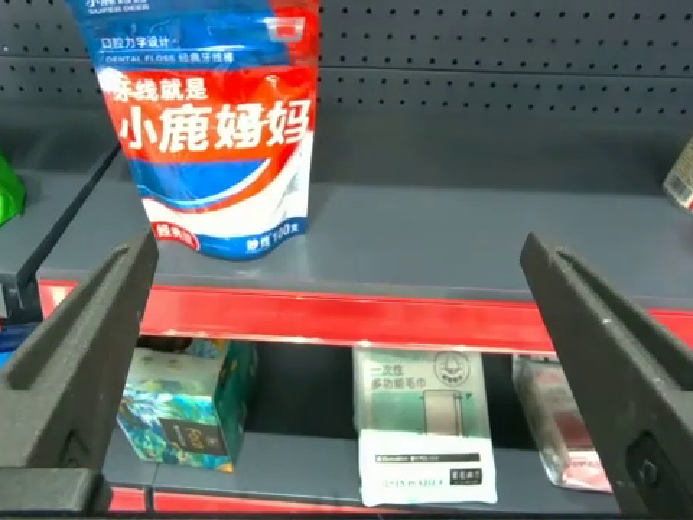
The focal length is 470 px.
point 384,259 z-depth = 363 mm.
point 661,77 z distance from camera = 547 mm.
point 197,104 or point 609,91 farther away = Point 609,91.
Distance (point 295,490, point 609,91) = 601 mm.
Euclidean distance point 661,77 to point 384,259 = 417 mm.
